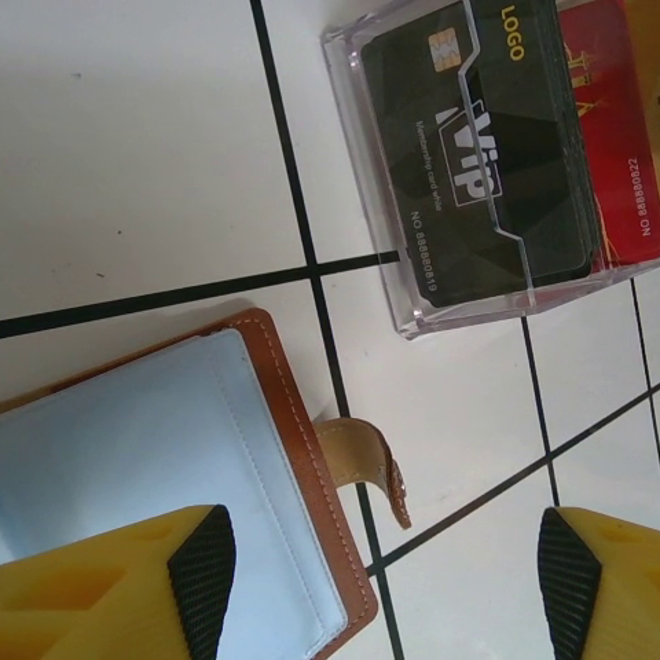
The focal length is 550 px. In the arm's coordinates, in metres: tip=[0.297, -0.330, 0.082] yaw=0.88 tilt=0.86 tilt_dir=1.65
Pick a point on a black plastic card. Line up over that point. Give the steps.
Black plastic card: pixel (473, 250)
Spot straight below the gripper: (231, 481)
Error right in the image ~ 0.072 m
Error up in the image ~ 0.068 m
Image right, in the arm's axes = (cos(yaw), sin(yaw)) = (cos(0.88), sin(0.88)) = (0.637, 0.771)
Image up, in the arm's axes = (-sin(yaw), cos(yaw)) = (-0.771, 0.637)
Move = error right * image right + error up * image up = 0.072 * (0.637, 0.771) + 0.068 * (-0.771, 0.637) = (-0.007, 0.099) m
New position = tip + move = (0.297, -0.330) + (-0.007, 0.099) = (0.290, -0.231) m
Distance to move = sqrt((-0.007)**2 + 0.099**2) = 0.099 m
Lined up before the move (within 0.02 m)? 0.099 >= 0.02, so no
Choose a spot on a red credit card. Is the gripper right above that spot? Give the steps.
Red credit card: pixel (593, 26)
Spot straight below the gripper: (231, 481)
Error right in the image ~ 0.100 m
Error up in the image ~ 0.143 m
Image right, in the arm's axes = (cos(yaw), sin(yaw)) = (cos(0.88), sin(0.88)) = (0.637, 0.771)
Image up, in the arm's axes = (-sin(yaw), cos(yaw)) = (-0.771, 0.637)
Move = error right * image right + error up * image up = 0.100 * (0.637, 0.771) + 0.143 * (-0.771, 0.637) = (-0.047, 0.168) m
New position = tip + move = (0.297, -0.330) + (-0.047, 0.168) = (0.250, -0.162) m
Distance to move = sqrt((-0.047)**2 + 0.168**2) = 0.174 m
Lined up (within 0.02 m)? 0.174 >= 0.02, so no
